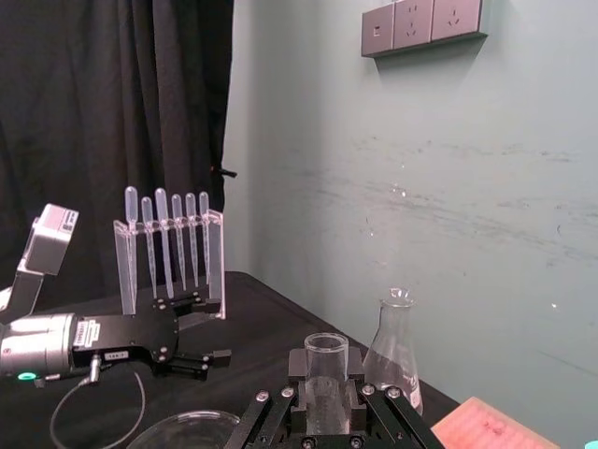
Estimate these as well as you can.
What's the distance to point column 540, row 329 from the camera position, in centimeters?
Point column 540, row 329 sits about 61.2 cm away.
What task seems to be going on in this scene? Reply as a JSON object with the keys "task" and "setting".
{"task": "robotic handling of a clear cylindrical container", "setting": "laboratory-style tabletop"}
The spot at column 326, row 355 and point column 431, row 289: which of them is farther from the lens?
Point column 431, row 289 is farther.
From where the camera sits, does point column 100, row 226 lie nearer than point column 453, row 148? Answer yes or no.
No.
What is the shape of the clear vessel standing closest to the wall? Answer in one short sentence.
It is cone-shaped, with a wide base and a narrow neck.
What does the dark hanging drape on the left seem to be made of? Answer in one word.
Fabric
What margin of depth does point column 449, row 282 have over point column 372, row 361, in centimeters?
Point column 449, row 282 is farther by 32.1 cm.
